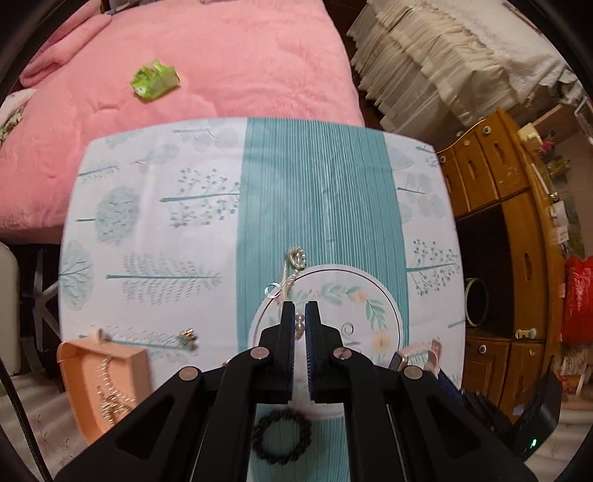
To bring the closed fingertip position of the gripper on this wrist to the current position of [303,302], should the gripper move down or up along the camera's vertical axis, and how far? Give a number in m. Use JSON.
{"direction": "down", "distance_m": 0.025}

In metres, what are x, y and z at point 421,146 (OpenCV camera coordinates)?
(0.246, -0.204, 0.360)

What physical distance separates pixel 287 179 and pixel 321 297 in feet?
0.52

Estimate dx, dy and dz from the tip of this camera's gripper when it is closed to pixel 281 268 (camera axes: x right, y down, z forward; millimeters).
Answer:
(-16, -15, 137)

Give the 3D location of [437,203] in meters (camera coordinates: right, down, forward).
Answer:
(0.249, -0.085, 0.337)

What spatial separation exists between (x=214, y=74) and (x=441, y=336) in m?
0.78

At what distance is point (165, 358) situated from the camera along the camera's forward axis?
0.22m

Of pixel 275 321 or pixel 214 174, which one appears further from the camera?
pixel 214 174

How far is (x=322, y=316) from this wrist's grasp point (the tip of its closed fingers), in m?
0.14

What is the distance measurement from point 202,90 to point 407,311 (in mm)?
652

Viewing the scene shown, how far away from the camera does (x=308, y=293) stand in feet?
0.88

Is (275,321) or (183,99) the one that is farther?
(183,99)

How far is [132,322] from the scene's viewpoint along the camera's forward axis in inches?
8.64

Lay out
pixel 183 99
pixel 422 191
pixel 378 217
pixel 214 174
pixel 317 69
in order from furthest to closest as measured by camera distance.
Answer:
pixel 317 69 → pixel 183 99 → pixel 422 191 → pixel 378 217 → pixel 214 174

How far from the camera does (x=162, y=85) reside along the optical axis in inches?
15.12

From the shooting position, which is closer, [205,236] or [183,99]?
[205,236]

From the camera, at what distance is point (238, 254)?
26.1 cm

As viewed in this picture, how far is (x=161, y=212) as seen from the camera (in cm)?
25.3

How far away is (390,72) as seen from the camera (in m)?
0.92

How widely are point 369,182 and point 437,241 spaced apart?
0.15 m

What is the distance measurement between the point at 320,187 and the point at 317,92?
1.257ft

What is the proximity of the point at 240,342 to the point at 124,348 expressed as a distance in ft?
0.48

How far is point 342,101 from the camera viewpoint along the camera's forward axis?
50.2 cm

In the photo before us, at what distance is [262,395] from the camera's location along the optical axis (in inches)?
2.57

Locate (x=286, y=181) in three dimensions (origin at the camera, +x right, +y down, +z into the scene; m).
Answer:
(-0.011, -0.092, 0.290)

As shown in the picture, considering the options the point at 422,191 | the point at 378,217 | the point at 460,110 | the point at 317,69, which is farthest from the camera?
the point at 460,110

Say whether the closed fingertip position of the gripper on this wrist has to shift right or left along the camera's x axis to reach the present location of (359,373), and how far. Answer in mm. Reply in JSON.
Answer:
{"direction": "right", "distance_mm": 21}
